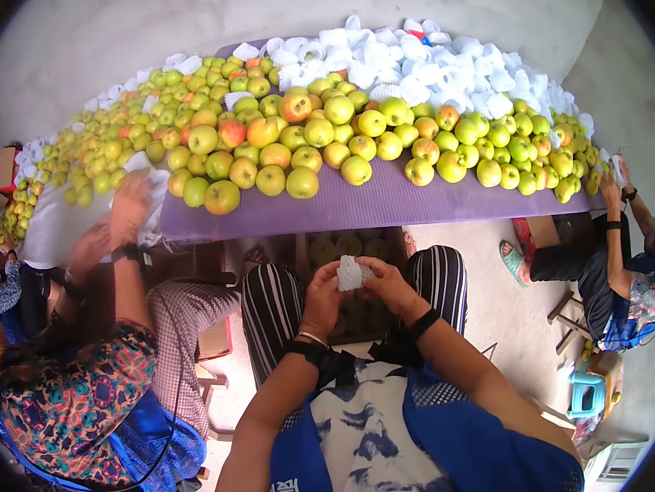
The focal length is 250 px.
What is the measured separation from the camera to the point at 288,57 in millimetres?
576

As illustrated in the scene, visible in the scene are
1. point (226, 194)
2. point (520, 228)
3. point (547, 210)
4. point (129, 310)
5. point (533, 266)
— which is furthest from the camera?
point (520, 228)

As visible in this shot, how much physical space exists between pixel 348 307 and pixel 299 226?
40.7 cm

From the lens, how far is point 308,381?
35.8 centimetres

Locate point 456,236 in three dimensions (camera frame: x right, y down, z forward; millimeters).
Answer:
(546, -41, 964)

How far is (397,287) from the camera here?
429 millimetres

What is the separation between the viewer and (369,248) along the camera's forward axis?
81.2 cm

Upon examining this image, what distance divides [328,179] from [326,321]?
0.289 m

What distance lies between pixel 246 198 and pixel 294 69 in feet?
1.293

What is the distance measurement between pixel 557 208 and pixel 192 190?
0.986 m

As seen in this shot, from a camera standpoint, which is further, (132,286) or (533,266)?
(533,266)

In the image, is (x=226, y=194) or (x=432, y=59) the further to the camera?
(x=432, y=59)

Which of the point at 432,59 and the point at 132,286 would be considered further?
the point at 432,59

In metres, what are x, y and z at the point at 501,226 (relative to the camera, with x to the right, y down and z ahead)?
(0.836, -0.091, 0.992)

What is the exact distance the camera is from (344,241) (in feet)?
2.708

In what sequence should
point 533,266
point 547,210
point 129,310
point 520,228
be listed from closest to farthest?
point 129,310, point 547,210, point 533,266, point 520,228

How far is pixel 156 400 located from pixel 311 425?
0.403 meters

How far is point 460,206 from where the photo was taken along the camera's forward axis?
51.2cm

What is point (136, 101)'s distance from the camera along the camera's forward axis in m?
0.636

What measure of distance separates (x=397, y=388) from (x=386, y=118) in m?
0.512

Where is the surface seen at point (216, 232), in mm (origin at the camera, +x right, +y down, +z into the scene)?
(-228, -28, 483)

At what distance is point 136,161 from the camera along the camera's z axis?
0.441m

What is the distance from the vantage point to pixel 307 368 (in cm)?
36.2
